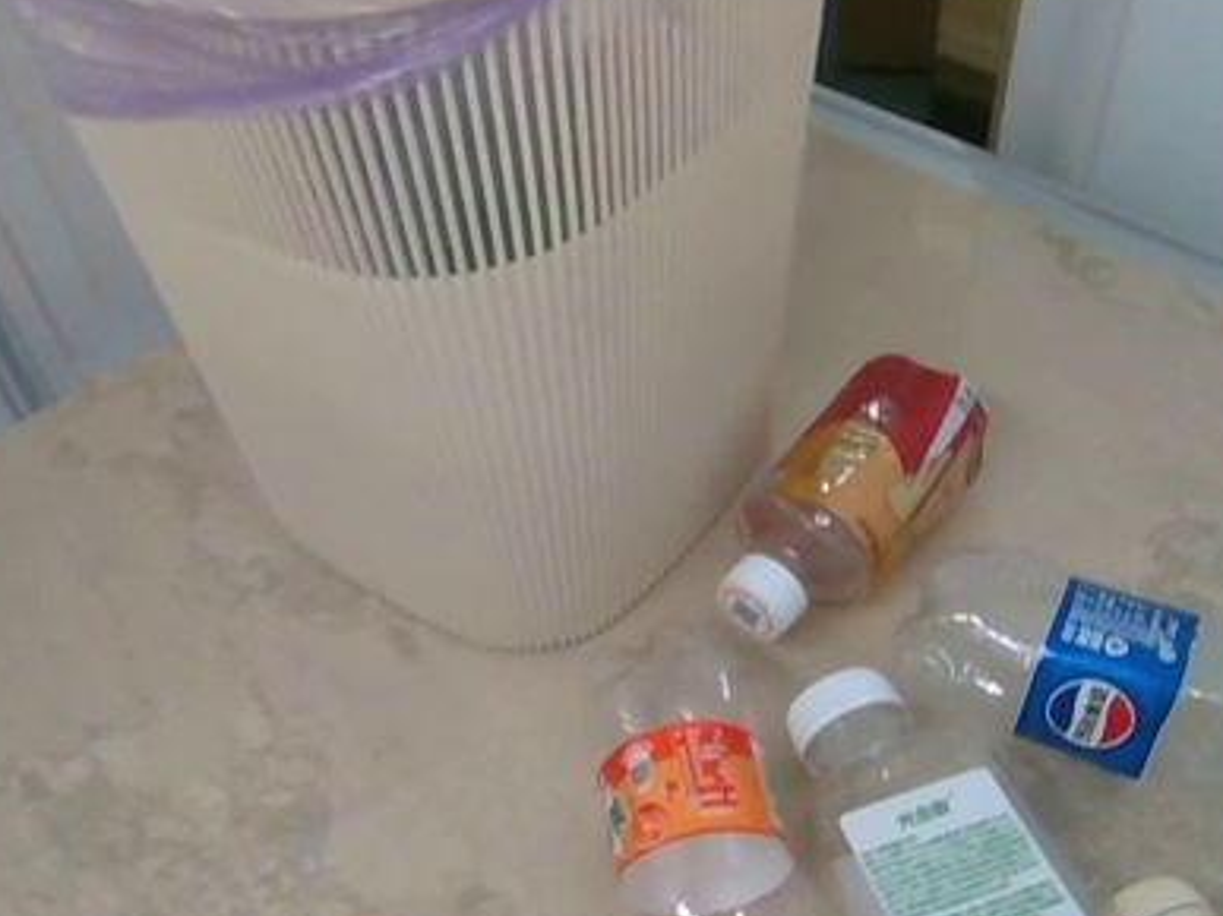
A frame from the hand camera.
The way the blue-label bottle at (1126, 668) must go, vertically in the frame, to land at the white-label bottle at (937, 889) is down.
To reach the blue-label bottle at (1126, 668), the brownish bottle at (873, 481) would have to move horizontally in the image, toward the right.
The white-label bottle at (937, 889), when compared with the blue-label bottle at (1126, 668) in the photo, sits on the left.
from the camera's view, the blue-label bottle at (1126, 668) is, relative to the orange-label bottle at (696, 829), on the right.
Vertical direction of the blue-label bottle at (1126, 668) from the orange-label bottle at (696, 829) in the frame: up
